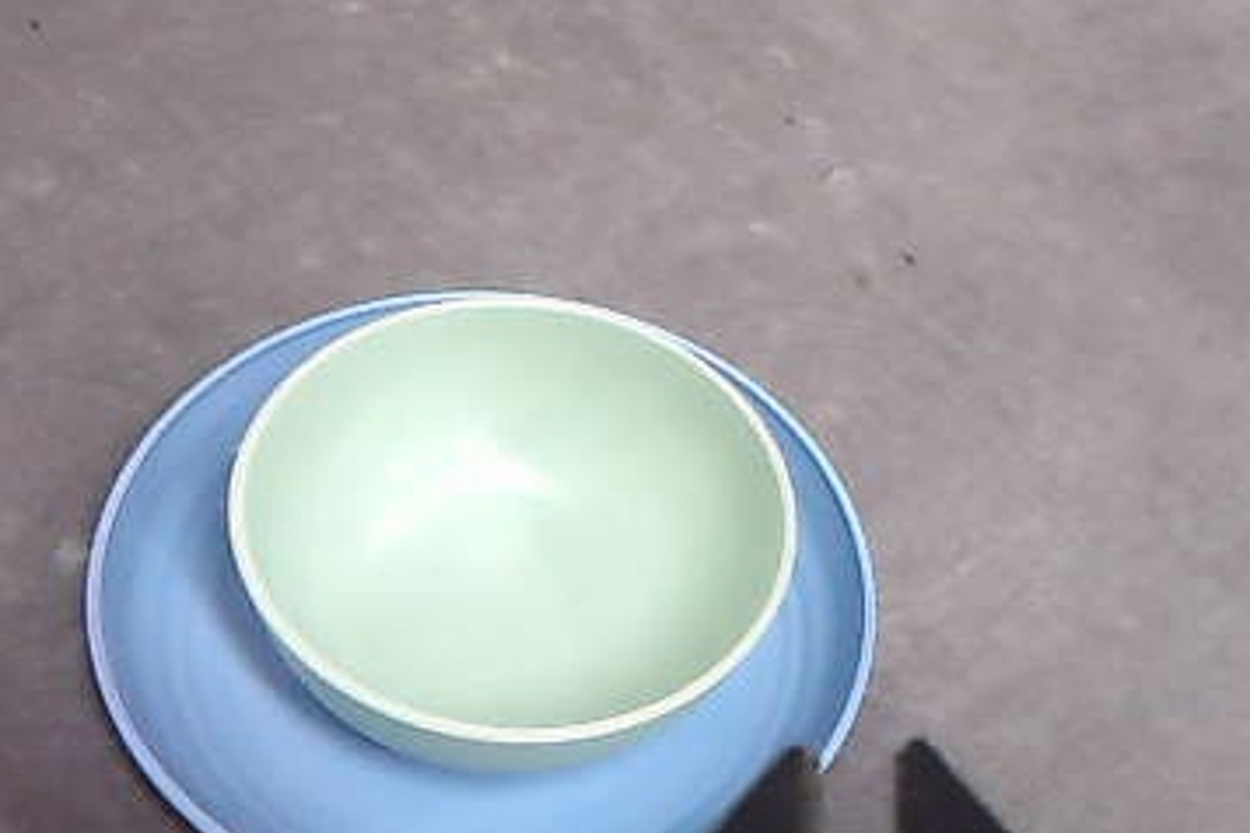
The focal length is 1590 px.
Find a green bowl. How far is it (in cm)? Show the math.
Location: (509, 516)
Edge pixels: (288, 656), (732, 390)
Span in pixels = √((732 − 288)² + (656 − 390)²) = 518 px
Real span ≈ 13.7 cm
Distance from the camera = focal length × real span ÷ span in pixels = 1590 × 13.7 ÷ 518 = 42.1 cm
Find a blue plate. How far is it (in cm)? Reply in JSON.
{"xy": [379, 831], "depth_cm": 38.4}
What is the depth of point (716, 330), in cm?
53.1
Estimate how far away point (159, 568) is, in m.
0.405
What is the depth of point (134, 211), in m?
0.503
